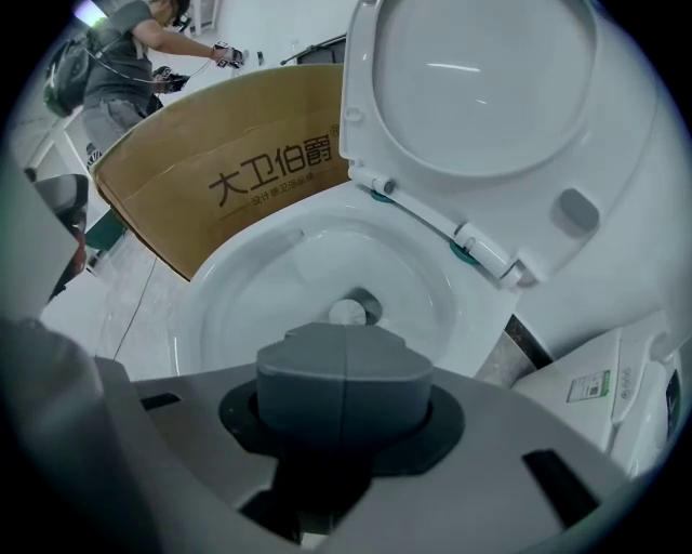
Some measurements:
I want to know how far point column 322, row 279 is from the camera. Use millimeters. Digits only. 347
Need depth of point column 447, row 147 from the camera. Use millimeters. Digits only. 136
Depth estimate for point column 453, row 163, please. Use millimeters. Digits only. 139
